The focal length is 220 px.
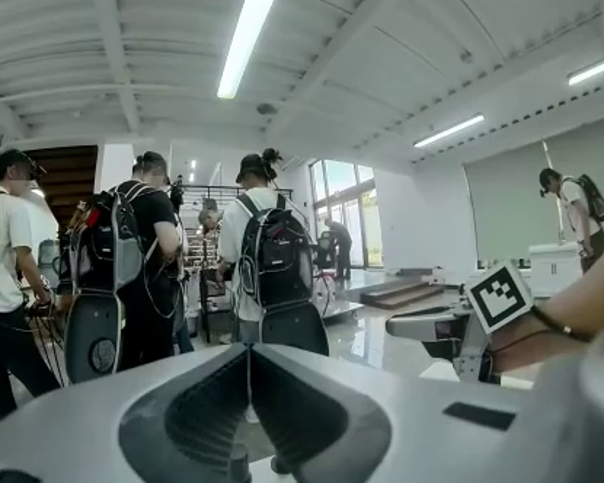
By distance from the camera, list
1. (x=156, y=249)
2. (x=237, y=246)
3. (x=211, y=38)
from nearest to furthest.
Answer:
(x=156, y=249) → (x=237, y=246) → (x=211, y=38)

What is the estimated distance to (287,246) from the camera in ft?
3.433

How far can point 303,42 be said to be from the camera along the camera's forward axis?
64.87 inches

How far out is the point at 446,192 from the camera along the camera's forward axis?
4.626 meters

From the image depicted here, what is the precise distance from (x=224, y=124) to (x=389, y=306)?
12.419ft

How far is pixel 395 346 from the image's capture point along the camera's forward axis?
7.336ft

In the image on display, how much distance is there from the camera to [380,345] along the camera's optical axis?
7.549 feet

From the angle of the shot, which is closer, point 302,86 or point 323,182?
point 302,86

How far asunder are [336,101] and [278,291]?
266.7 centimetres

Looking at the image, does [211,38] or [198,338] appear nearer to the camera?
[211,38]

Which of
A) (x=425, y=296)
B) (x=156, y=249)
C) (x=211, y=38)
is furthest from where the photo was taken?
(x=425, y=296)

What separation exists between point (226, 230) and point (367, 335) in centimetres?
224.7

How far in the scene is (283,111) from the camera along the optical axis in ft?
8.582

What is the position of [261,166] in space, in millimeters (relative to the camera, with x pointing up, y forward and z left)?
(417, 1165, 214)

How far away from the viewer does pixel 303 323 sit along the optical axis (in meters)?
1.027

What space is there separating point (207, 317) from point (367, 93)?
345.1 centimetres

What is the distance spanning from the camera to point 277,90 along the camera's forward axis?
229.6cm

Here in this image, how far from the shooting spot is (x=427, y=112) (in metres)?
2.935

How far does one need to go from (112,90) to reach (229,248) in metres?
2.401

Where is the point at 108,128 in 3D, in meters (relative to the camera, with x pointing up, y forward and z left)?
(1.508, 1.942, 2.421)

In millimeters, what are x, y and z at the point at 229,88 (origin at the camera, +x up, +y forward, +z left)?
(1433, 1701, 605)

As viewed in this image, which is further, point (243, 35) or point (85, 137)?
point (85, 137)

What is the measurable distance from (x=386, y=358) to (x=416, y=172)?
4.540 meters
